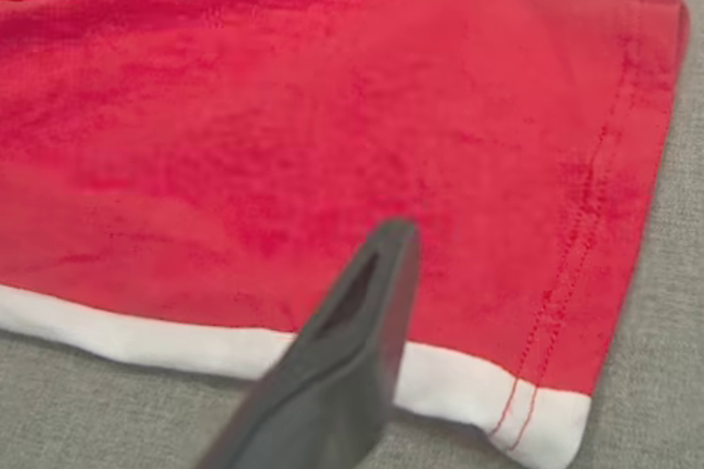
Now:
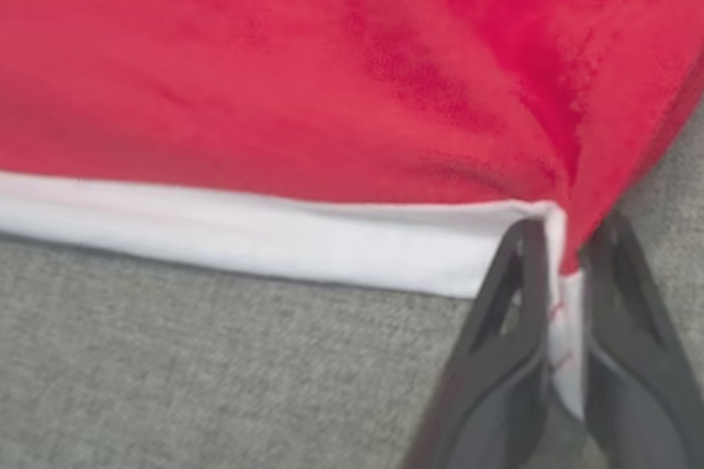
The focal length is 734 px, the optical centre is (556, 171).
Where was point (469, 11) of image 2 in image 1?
[472, 231]
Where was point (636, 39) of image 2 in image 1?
[571, 253]
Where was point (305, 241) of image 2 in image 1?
hidden
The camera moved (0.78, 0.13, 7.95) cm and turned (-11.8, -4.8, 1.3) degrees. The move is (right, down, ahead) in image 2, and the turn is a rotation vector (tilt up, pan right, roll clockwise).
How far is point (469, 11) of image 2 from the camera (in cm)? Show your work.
Match in image 1: (472, 231)
Lens distortion: small
With the camera's turn undone = (472, 231) rotated by (11.8, 4.8, -1.3) degrees = (533, 80)
Shift in y = 80 - 11 = 69 px
Pixels from centre = 80 - 171 = -91 px
Depth = (focal length × move down - pixels from centre × move ahead) / shift = (734 × 0.13 - (-91) × 7.95) / 69 = (95.42 - (-723.45)) / 69 = 818.87 / 69 = 11.9 cm
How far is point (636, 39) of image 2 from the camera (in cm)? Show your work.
Match in image 1: (571, 253)
Lens distortion: small
With the camera's turn undone = (571, 253) rotated by (11.8, 4.8, -1.3) degrees = (633, 100)
Shift in y = 100 - 39 = 61 px
Pixels from centre = 100 - 171 = -71 px
Depth = (focal length × move down - pixels from centre × move ahead) / shift = (734 × 0.13 - (-71) × 7.95) / 61 = (95.42 - (-564.45)) / 61 = 659.87 / 61 = 10.8 cm
